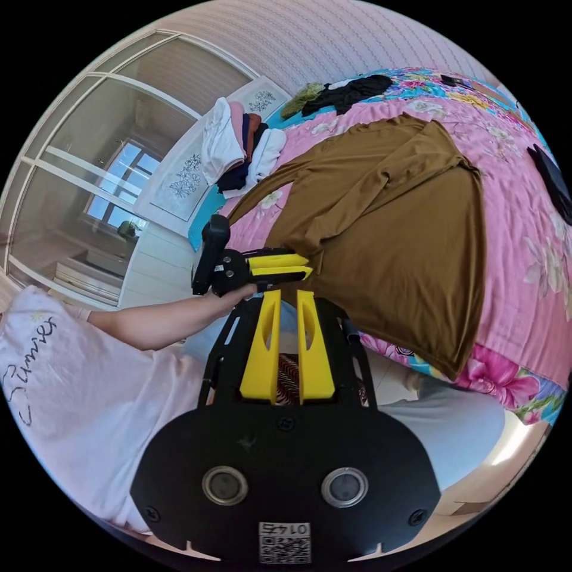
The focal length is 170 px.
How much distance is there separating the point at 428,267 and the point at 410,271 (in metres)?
0.026

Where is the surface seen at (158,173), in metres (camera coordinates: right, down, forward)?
(-0.890, -0.831, 0.804)

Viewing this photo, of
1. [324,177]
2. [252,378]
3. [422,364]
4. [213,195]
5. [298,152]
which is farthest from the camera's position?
[213,195]

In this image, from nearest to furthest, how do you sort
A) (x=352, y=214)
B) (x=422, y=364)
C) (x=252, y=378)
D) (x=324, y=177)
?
(x=252, y=378) < (x=422, y=364) < (x=352, y=214) < (x=324, y=177)

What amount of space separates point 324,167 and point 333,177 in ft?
0.220

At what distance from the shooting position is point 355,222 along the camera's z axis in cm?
26.8

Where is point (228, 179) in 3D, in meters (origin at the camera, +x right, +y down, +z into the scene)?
(-0.229, -0.460, 0.579)

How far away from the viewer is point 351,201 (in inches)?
11.08

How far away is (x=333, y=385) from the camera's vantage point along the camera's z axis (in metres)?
0.060

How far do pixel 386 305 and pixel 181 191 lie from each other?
136.9cm

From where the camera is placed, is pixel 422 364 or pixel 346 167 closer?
pixel 422 364

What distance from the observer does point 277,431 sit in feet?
0.136

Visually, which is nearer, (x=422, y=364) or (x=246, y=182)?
(x=422, y=364)

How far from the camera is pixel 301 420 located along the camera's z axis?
44mm

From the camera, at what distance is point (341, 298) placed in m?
0.269

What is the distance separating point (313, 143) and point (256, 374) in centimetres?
71.3

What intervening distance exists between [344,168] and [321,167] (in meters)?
0.076

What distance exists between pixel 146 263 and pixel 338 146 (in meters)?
1.481

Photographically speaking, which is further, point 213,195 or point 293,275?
point 213,195

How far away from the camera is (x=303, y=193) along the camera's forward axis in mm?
388

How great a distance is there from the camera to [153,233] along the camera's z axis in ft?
3.432

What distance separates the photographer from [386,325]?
0.220 meters

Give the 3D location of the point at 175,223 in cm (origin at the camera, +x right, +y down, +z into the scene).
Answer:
(-79.7, -49.7, 102.2)
